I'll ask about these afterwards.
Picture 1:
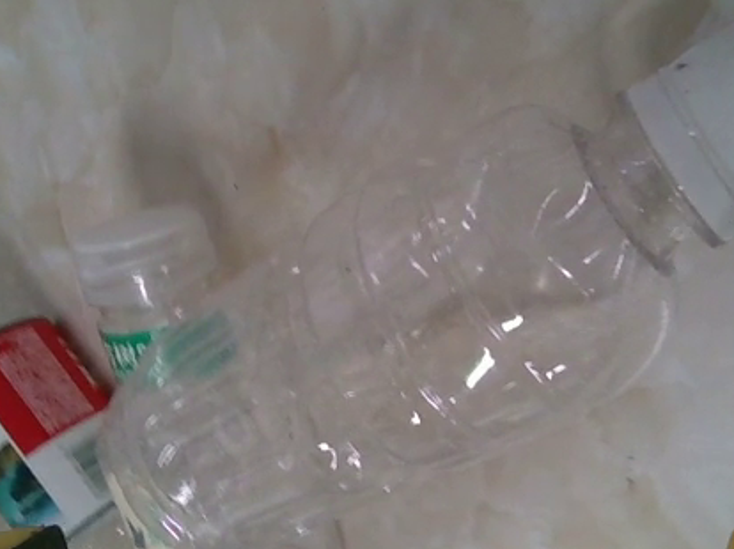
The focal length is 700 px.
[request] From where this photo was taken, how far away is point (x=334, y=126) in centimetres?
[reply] 19.0
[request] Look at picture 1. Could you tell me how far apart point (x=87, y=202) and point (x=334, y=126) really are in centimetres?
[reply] 13.6
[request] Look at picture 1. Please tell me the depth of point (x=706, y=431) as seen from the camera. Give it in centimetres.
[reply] 15.7
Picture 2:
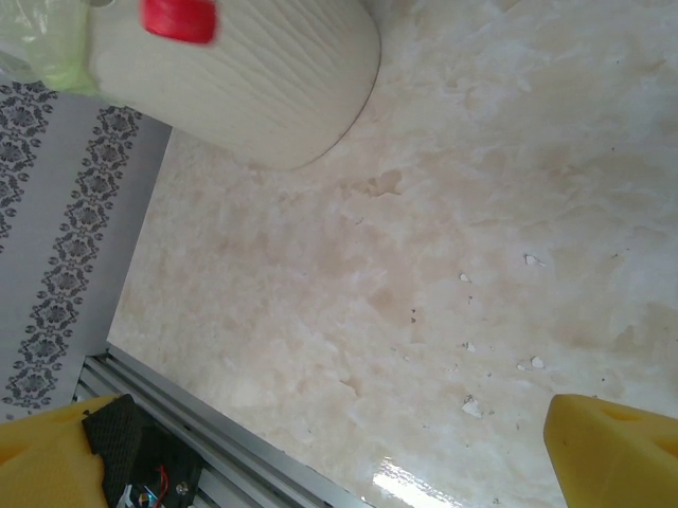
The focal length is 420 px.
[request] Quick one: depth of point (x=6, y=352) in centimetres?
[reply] 66.8
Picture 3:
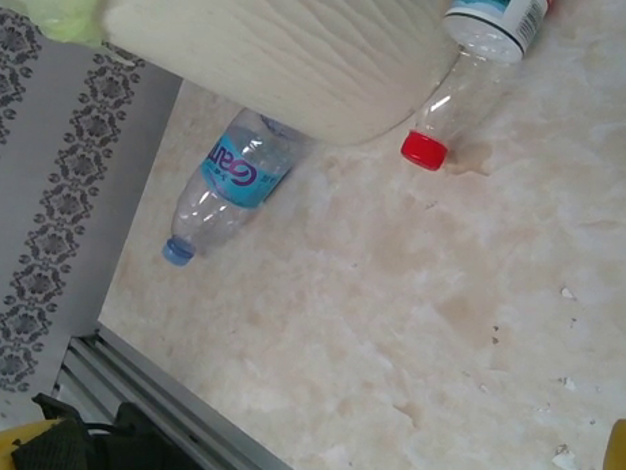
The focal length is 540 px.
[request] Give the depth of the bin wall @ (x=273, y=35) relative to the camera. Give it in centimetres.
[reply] 36.6
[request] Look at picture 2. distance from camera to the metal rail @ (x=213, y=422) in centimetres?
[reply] 48.9
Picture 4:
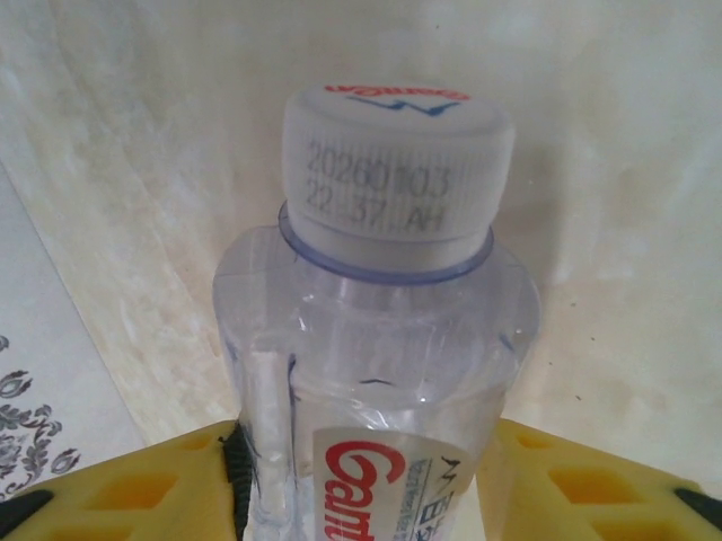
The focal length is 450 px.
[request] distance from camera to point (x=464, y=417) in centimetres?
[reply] 6.8
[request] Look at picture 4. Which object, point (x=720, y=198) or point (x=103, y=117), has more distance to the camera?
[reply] point (x=103, y=117)
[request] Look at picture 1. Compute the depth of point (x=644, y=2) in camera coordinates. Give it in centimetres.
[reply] 13.2
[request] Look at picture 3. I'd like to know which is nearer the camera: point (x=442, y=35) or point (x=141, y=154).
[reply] point (x=442, y=35)
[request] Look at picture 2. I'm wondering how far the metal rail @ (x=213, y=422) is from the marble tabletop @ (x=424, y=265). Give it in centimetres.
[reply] 31.9
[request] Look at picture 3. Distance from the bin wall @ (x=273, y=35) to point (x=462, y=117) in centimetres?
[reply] 15.6
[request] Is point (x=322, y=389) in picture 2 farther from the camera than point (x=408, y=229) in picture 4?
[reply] Yes
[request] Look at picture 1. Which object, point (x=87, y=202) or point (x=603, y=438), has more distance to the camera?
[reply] point (x=87, y=202)
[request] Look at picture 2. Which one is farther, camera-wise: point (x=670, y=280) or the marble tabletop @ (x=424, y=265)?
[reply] marble tabletop @ (x=424, y=265)
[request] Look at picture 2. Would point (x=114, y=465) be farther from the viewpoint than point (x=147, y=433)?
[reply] No
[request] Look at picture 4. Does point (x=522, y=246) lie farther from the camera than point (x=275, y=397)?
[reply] Yes
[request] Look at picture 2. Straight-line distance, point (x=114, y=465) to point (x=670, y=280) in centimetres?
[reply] 29.5
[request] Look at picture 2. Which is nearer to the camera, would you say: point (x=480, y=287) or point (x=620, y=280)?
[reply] point (x=620, y=280)
